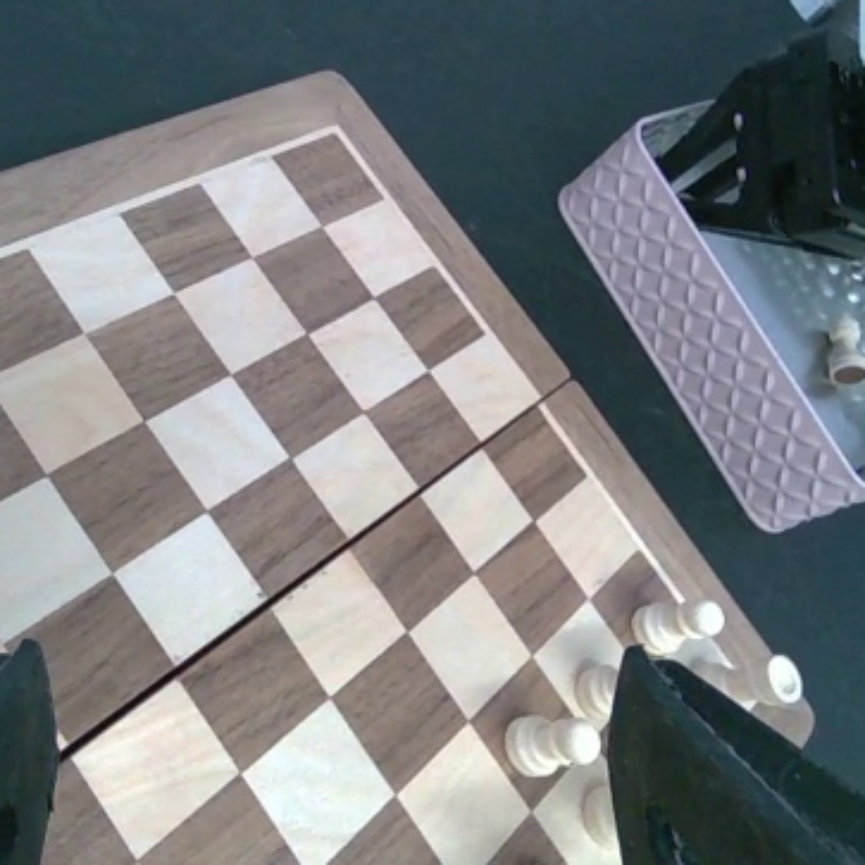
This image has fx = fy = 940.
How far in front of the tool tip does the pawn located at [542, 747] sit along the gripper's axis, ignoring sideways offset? 11.2 cm
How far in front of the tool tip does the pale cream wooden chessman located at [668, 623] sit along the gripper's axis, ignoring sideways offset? 15.6 cm
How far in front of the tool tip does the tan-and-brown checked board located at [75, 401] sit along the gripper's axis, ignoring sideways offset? 14.8 cm
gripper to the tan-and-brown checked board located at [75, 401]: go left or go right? left
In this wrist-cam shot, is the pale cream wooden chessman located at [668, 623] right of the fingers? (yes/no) yes
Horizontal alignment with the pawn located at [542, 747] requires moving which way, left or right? right
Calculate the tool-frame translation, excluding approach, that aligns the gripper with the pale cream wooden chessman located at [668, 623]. right by 10.1 cm / down by 11.8 cm
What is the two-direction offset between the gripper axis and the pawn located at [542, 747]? right by 5.4 cm / down by 12.4 cm
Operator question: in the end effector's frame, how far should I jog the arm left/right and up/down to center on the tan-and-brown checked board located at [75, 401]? left by 7.0 cm / down by 3.9 cm
